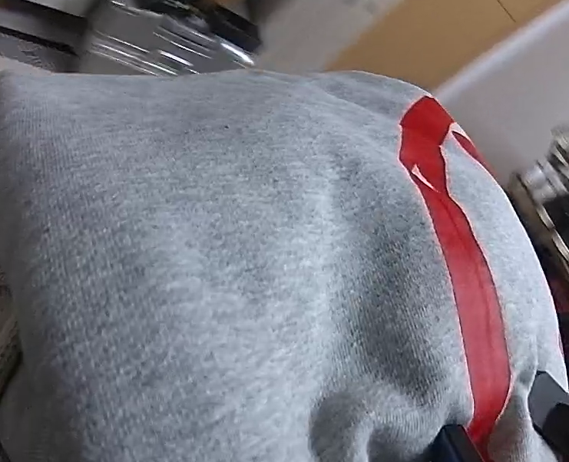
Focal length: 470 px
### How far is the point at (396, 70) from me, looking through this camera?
6.7 feet.

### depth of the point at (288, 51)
4.7 feet.

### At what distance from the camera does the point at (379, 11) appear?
4.4 feet.

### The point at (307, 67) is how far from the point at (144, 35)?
2.0 feet.

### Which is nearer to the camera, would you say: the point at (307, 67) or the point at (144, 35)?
The point at (144, 35).

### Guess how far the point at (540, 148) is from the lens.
5.7 feet.

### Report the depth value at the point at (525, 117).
6.0 feet.

